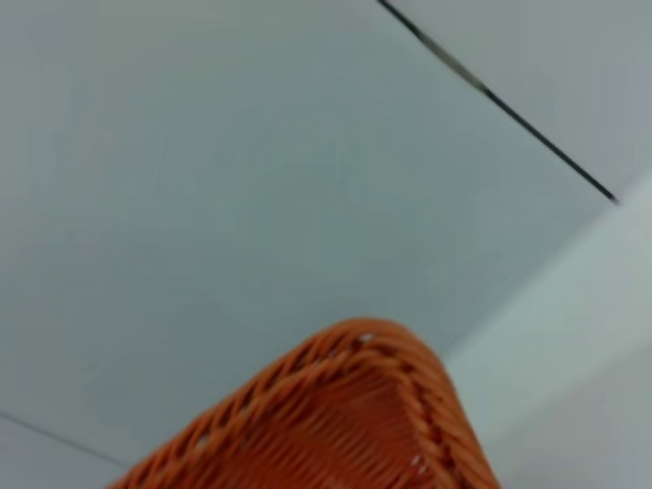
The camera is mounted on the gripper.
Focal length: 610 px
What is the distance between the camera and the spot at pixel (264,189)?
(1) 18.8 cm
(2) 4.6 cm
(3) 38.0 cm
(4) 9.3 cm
(3)
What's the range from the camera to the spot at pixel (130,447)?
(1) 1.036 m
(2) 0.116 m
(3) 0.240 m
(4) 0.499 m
(4)
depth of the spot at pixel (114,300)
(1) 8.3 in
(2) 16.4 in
(2)
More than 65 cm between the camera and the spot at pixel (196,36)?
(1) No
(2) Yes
(1)
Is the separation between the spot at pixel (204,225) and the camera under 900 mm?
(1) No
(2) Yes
(2)
